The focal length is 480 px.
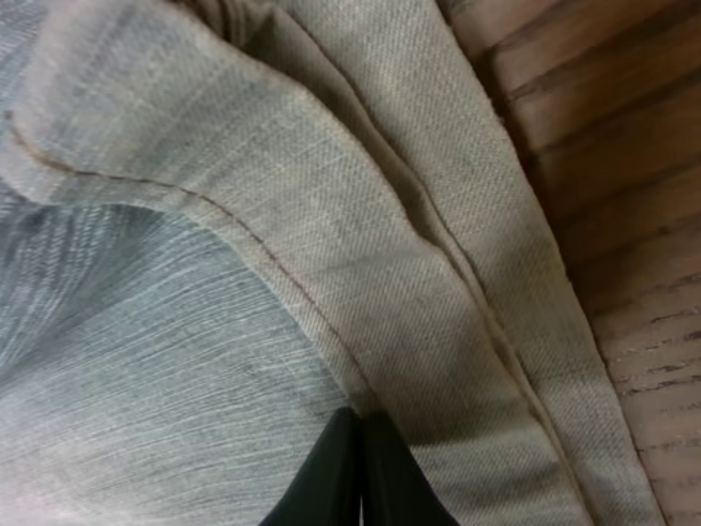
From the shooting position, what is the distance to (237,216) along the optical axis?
95 millimetres

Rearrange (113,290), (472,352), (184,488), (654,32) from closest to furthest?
(654,32), (472,352), (113,290), (184,488)

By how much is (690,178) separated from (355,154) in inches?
2.17

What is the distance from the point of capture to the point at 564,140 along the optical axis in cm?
7.9

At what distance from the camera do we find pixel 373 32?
0.261ft

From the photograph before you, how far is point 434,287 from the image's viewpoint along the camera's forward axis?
89 millimetres

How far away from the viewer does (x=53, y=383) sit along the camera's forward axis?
135 mm

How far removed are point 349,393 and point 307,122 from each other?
0.184 ft

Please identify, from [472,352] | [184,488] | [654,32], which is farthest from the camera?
[184,488]

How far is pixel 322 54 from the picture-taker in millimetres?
82

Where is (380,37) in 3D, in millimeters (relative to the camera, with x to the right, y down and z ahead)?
(5, -38, 80)

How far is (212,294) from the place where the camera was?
10.5cm

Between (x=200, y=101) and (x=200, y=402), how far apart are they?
0.075m

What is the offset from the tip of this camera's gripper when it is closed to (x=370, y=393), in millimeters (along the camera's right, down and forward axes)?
(3, -7, 6)

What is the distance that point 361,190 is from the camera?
0.085 m

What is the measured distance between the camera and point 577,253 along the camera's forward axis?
0.280 ft

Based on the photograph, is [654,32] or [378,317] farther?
[378,317]

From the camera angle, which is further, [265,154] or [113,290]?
[113,290]

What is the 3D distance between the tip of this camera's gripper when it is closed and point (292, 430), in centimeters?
2.4

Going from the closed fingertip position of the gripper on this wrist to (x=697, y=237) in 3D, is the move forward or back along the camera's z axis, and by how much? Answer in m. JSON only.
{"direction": "back", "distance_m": 0.017}

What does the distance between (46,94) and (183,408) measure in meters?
0.079

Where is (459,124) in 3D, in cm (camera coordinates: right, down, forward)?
(1.9, -2.4, 8.2)

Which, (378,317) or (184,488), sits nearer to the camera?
(378,317)

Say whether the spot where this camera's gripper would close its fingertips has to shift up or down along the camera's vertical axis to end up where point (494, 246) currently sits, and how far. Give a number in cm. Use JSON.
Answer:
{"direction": "up", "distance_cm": 3.8}

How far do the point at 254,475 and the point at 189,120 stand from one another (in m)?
0.090

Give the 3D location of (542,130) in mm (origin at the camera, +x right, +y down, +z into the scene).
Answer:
(33, -22, 80)

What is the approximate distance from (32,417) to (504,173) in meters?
0.151
